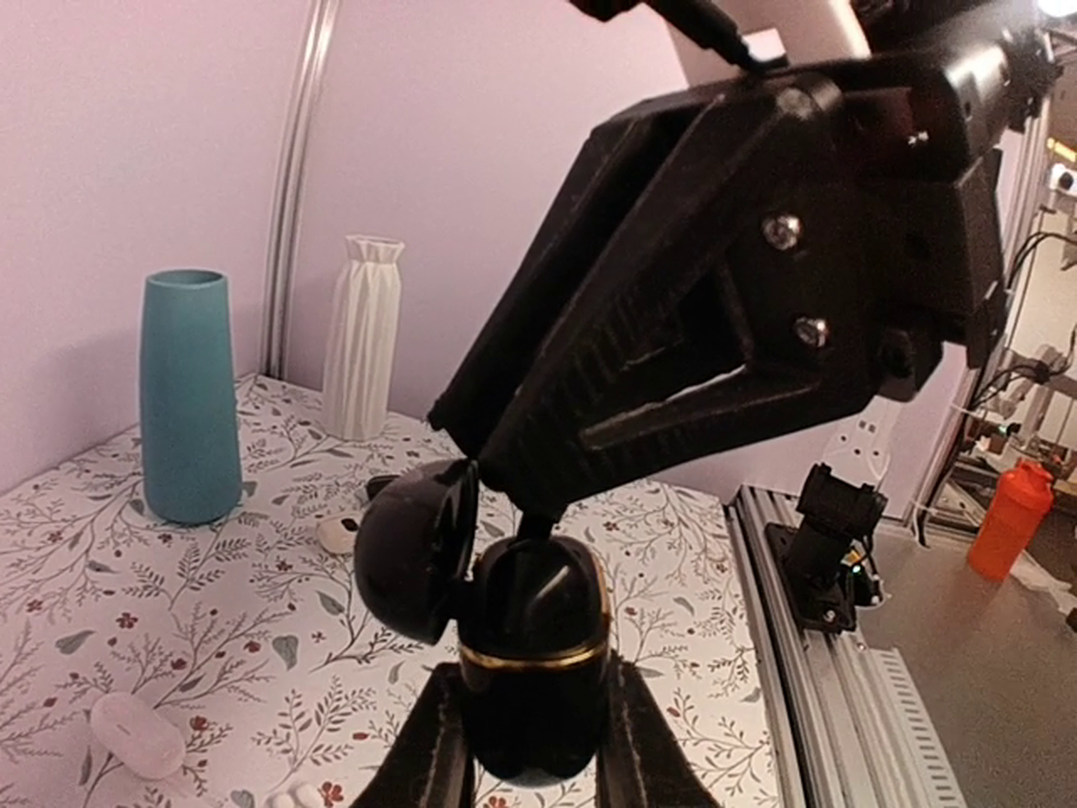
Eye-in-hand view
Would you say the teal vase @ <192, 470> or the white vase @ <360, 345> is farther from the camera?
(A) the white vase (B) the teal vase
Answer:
(A) the white vase
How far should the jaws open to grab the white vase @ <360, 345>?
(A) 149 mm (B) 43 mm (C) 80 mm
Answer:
(C) 80 mm
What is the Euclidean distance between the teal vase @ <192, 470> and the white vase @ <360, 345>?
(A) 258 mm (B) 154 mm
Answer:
(A) 258 mm
